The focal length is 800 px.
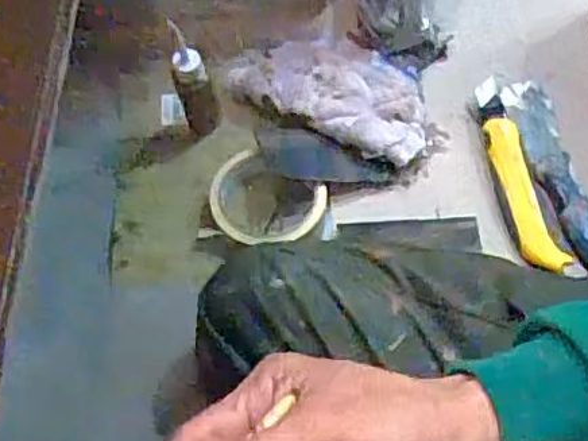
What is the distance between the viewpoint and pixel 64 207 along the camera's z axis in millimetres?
670

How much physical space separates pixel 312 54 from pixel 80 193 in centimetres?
23.7

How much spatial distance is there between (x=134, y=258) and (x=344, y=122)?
20.9 centimetres

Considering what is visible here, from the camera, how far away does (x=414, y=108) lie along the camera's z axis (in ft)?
2.32

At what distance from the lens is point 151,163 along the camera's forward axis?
710 millimetres

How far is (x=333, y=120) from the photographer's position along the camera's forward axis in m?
0.68

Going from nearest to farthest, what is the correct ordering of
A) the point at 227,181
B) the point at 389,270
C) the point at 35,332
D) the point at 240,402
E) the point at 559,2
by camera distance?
the point at 240,402
the point at 389,270
the point at 35,332
the point at 227,181
the point at 559,2

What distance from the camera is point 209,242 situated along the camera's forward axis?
0.67 m

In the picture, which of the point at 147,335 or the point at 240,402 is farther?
the point at 147,335

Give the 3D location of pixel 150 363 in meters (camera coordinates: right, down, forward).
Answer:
(-0.112, 0.112, 0.638)

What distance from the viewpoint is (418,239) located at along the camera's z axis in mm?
659

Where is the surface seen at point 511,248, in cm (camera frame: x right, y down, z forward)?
(18.2, 2.4, 65.8)

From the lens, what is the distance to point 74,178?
68.6 centimetres

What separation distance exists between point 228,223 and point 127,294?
99 mm

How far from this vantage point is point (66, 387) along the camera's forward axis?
2.012ft

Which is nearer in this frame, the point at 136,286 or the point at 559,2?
the point at 136,286

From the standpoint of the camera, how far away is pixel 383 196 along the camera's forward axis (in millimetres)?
673

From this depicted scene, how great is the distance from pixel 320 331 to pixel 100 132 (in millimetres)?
319

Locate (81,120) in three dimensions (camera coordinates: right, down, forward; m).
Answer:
(-0.181, -0.085, 0.699)

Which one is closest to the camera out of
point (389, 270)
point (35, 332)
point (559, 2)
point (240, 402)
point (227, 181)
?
point (240, 402)

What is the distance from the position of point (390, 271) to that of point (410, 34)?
311 mm

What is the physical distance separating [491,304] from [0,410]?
1.182 feet
